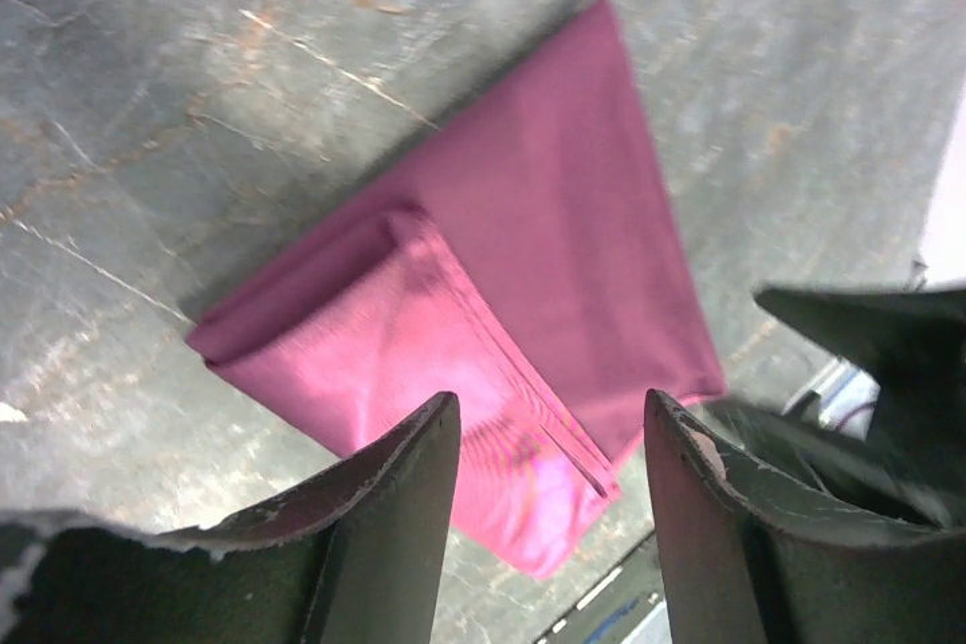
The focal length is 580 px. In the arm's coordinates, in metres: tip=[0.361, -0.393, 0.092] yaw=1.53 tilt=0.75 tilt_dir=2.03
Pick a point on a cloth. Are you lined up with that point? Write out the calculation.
Cloth: at (490, 285)
Spot straight below the gripper: (411, 290)
Offset right in the image ≈ 0.037 m
Offset up in the image ≈ -0.013 m
Image right, in the arm's axes = (cos(yaw), sin(yaw)) = (cos(1.53), sin(1.53)) = (0.041, 0.999)
Image up, in the arm's axes = (-sin(yaw), cos(yaw)) = (-0.999, 0.041)
Move = offset right · image right + offset up · image up = 0.037 · (0.041, 0.999) + (-0.013) · (-0.999, 0.041) = (0.015, 0.036) m
Target = tip + move = (0.361, -0.393) + (0.015, 0.036) = (0.376, -0.357) m
Length of the move = √(0.015² + 0.036²) = 0.039 m
Lined up (within 0.02 m)? 0.039 ≥ 0.02, so no
